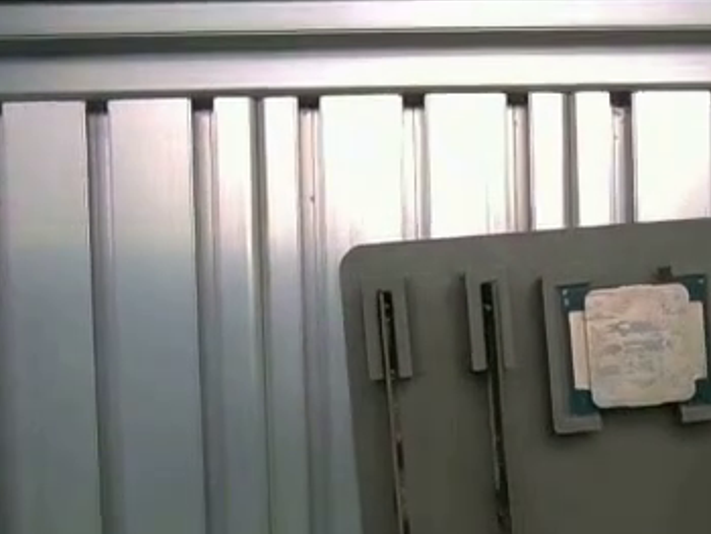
depth reading for the ram seen at 496,445 = 0.28 m
distance camera to the grey tray seen at 628,518 = 0.28 m
lens-to-point 602,291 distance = 0.28 m
range to point 177,409 = 0.31 m
dist the processor chip seen at 644,346 to point 169,100 = 0.20 m
range to point 220,197 = 0.31 m
the processor chip seen at 644,346 distance from lens = 0.27 m
